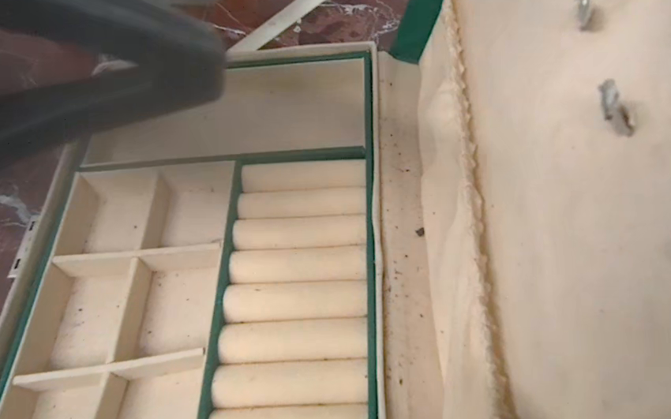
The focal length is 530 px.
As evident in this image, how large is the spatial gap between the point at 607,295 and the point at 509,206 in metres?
0.06

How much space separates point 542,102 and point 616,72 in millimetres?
34

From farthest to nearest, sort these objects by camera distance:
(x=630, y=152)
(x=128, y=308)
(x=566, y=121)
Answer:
(x=128, y=308) > (x=566, y=121) > (x=630, y=152)

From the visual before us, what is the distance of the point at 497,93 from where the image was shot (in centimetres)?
20.1

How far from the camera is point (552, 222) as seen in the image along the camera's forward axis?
15.5cm

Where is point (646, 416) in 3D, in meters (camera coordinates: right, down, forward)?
(0.067, 0.041, 0.110)

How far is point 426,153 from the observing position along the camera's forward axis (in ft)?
0.84

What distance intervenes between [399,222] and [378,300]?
0.04m

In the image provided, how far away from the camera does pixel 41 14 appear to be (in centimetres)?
9.8

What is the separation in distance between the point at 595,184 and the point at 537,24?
0.07 meters

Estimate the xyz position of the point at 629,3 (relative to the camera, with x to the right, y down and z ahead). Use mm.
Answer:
(76, -50, 132)

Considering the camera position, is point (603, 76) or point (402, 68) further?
point (402, 68)

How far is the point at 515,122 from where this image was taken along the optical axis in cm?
18.5

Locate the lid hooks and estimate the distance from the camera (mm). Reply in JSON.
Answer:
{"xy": [584, 9], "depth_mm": 146}

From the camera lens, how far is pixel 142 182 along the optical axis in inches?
11.17

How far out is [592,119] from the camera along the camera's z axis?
14.1 cm

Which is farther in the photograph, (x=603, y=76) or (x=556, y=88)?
(x=556, y=88)

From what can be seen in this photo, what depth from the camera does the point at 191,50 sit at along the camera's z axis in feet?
0.37
